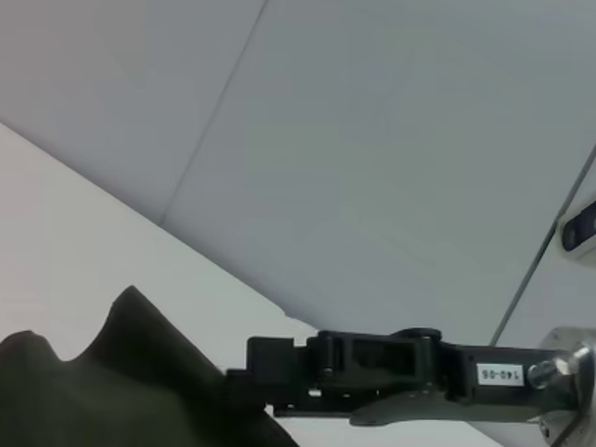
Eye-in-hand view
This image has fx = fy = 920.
If I'm looking through this camera, how far away is pixel (x=454, y=311) in centimetres? Return JSON.
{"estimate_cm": 86.2}

Work out how far pixel (x=365, y=159) is from the camera's viewpoint. Give it in centimetres. Return JSON.
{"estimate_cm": 91.3}

Is pixel (x=317, y=70) located more distant from the camera compared to pixel (x=236, y=340)? Return JSON.
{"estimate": true}

